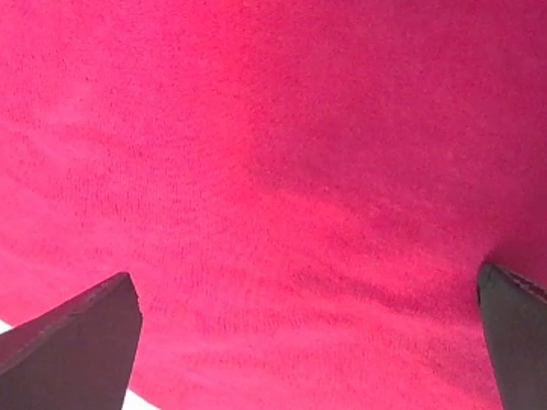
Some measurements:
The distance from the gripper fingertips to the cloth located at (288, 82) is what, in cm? It measures 5.1 centimeters.
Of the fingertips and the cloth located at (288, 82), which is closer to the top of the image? The cloth located at (288, 82) is closer to the top edge than the fingertips.
